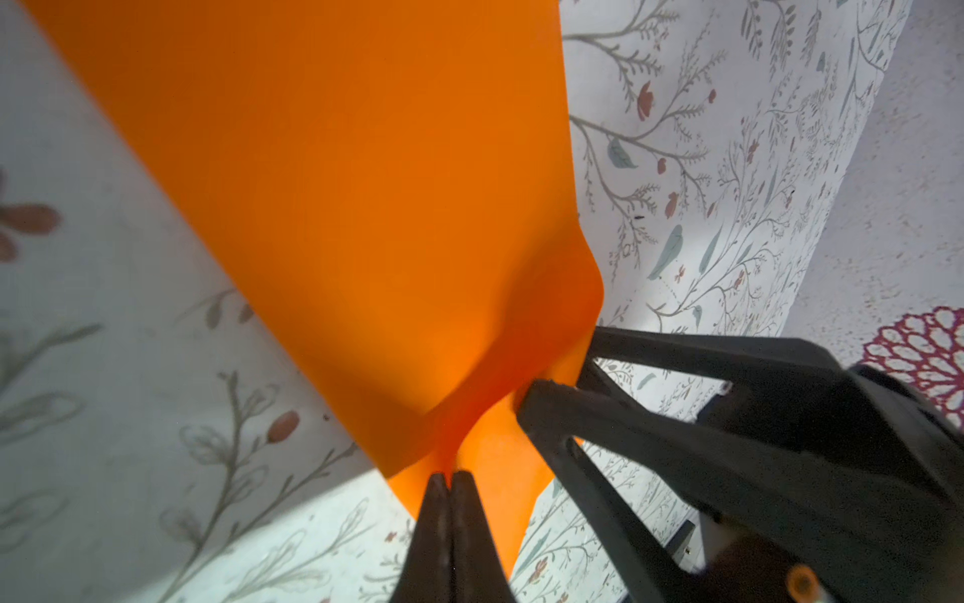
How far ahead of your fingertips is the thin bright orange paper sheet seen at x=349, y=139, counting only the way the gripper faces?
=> approximately 0.012 meters
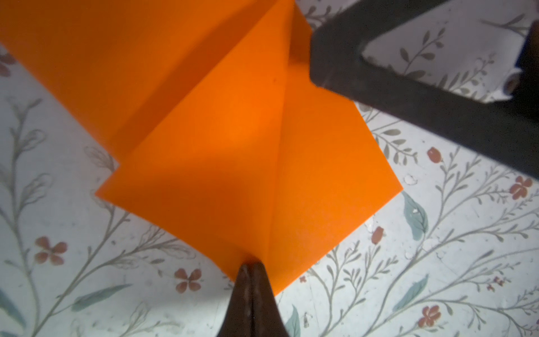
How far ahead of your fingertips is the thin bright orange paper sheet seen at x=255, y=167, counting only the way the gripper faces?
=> approximately 0.016 meters
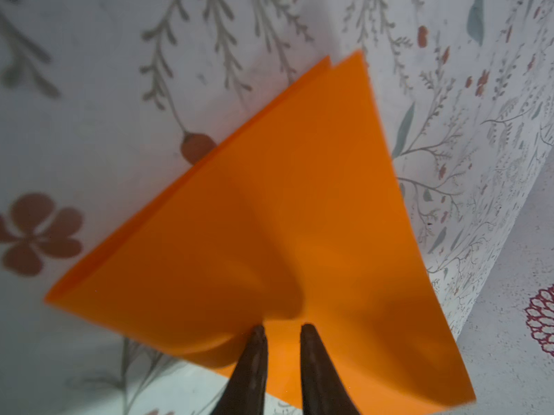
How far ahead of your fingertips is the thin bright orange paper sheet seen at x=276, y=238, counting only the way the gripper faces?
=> approximately 0.007 meters
